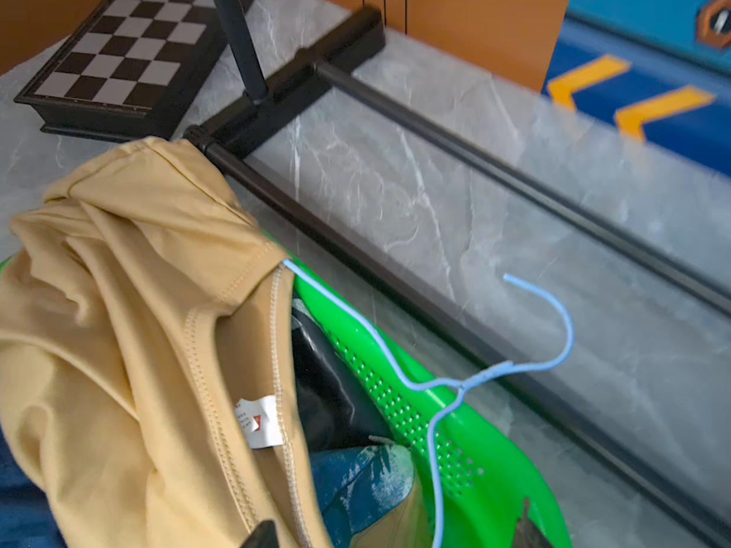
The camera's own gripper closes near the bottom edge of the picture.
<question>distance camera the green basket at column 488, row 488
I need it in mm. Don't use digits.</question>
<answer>Two hundred fifteen millimetres</answer>
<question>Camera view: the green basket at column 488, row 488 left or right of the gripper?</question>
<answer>Right</answer>
